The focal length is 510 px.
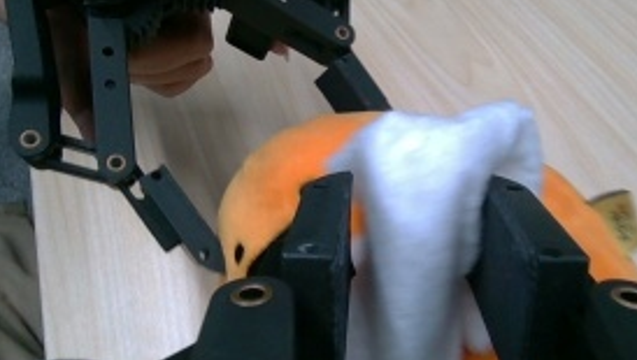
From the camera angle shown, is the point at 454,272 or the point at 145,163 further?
the point at 145,163

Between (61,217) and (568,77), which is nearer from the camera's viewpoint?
(61,217)

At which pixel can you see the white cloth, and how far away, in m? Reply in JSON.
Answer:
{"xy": [428, 247], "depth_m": 0.087}

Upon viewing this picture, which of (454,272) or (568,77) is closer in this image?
(454,272)

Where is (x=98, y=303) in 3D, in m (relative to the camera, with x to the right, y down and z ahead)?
(-0.091, 0.052, 0.221)

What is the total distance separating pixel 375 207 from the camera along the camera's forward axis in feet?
0.303

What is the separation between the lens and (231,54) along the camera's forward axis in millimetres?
310

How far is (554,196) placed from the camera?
11.1 centimetres

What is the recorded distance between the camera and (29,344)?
1.011 feet

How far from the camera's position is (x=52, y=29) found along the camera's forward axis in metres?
0.169

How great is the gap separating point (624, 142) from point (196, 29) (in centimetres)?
21.7

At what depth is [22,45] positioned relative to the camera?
0.487ft

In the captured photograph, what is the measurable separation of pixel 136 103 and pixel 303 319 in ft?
0.813

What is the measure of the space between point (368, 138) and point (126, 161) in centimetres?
8.2

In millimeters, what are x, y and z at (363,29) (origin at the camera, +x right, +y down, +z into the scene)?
(29, -96, 318)

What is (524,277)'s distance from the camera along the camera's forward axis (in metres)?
0.070

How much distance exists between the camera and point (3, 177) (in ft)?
3.694

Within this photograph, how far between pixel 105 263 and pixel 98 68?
0.109 m
